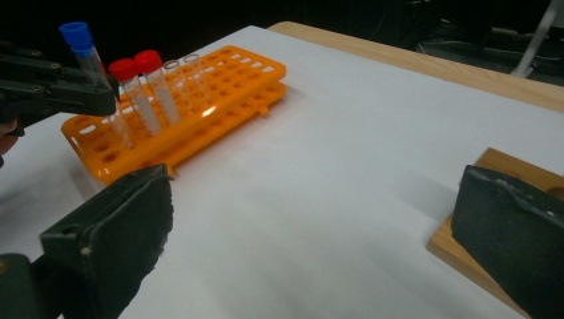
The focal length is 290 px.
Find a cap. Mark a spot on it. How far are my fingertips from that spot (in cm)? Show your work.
Where the fingertips would meet: pixel (304, 181), depth ≈ 11.2 cm
Cap: pixel (148, 57), depth ≈ 24.4 cm
Forward = object depth - fingertip depth = 24.4 - 11.2 = 13.2 cm
Right of the fingertips ≈ -12.2 cm
Down from the fingertips ≈ -9.5 cm
Straight-line distance = sqrt(forward^2 + right^2 + down^2) = sqrt(13.2^2 + (-12.2)^2 + (-9.5)^2) = 20.3 cm
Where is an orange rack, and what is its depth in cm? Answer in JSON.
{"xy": [244, 76], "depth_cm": 35.2}
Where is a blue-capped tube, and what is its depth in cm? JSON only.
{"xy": [75, 31], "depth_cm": 19.2}
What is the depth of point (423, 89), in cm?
37.3
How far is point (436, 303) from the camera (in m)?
0.20
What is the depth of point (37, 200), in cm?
30.5
